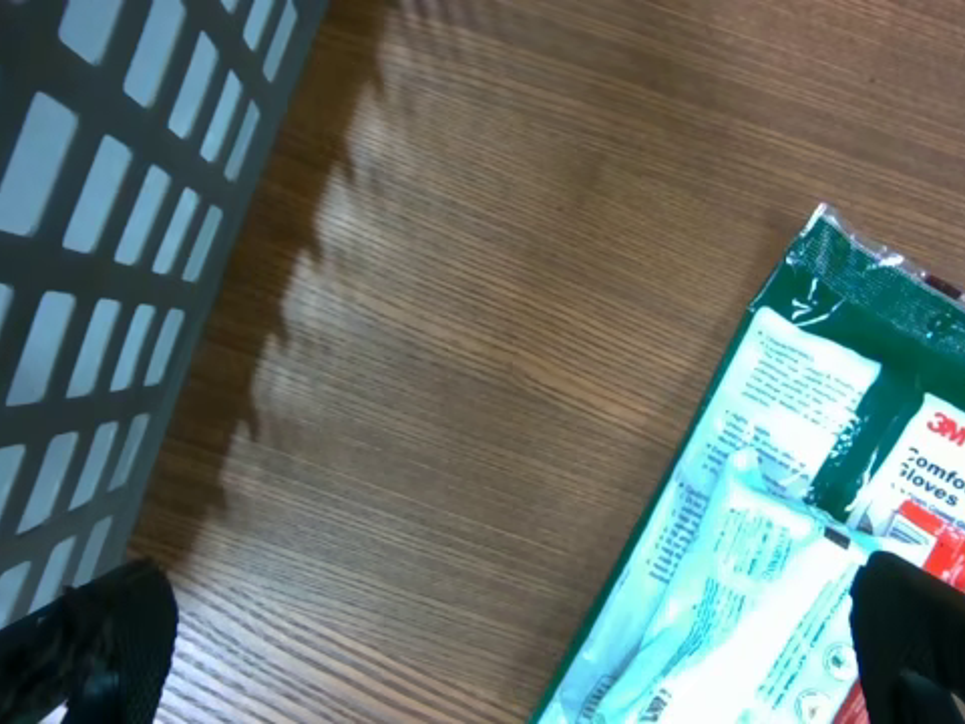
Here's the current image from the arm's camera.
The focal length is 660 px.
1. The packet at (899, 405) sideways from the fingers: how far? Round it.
Right by 6 in
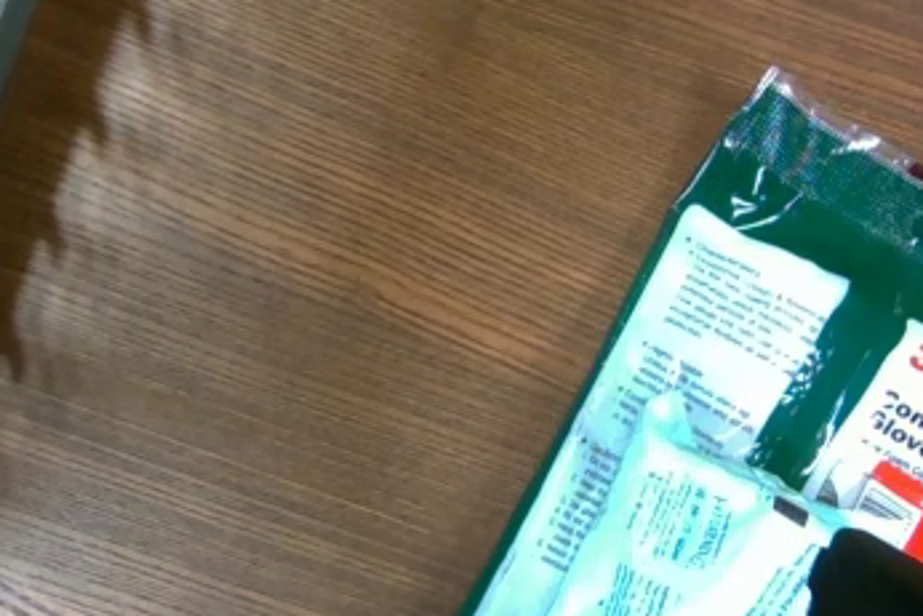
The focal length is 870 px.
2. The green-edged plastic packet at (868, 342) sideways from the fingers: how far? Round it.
Right by 6 in
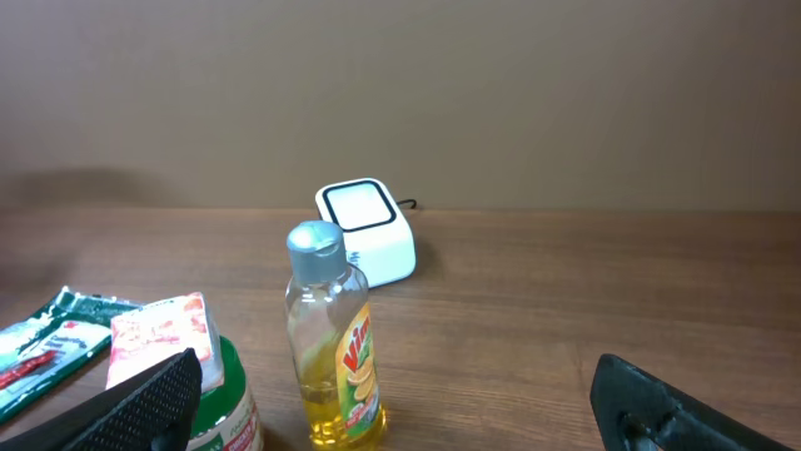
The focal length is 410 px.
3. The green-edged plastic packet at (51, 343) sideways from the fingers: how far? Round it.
Left by 13 in
